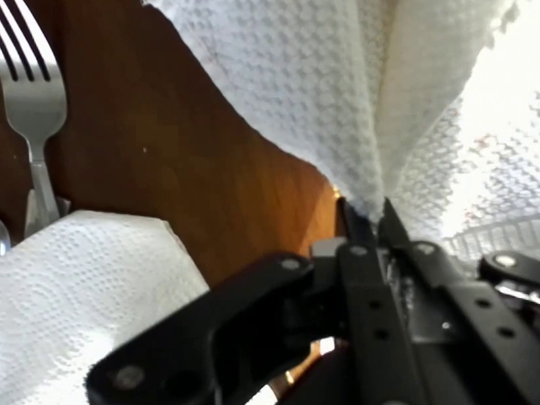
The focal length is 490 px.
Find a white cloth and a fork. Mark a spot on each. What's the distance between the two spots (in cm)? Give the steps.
White cloth: at (12, 327), depth ≈ 25.0 cm
Fork: at (33, 84), depth ≈ 21.2 cm
Offset across the image ≈ 12.2 cm
Depth offset = 25.0 − 21.2 = 3.8 cm
Total distance = √(offset across the image² + depth offset²) = √(12.2² + 3.8²) = 12.8 cm
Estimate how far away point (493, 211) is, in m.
0.23
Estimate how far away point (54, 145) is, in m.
0.23
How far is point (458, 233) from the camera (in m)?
0.23
